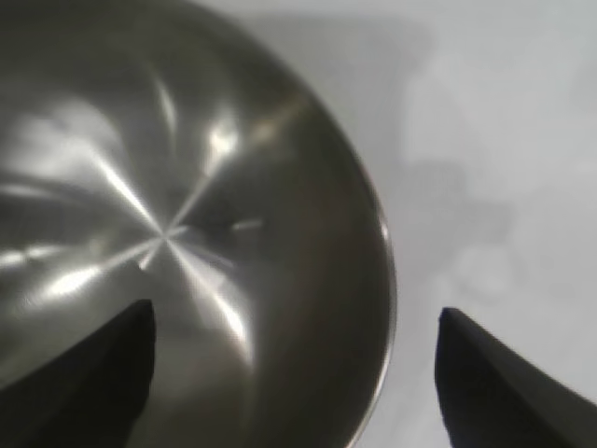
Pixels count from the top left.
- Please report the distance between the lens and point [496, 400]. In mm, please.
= 93
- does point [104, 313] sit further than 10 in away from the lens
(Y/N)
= N.
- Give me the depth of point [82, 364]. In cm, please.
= 8.8
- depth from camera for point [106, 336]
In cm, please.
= 9.9
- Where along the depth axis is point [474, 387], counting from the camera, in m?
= 0.101
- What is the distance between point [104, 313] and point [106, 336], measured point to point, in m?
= 0.123
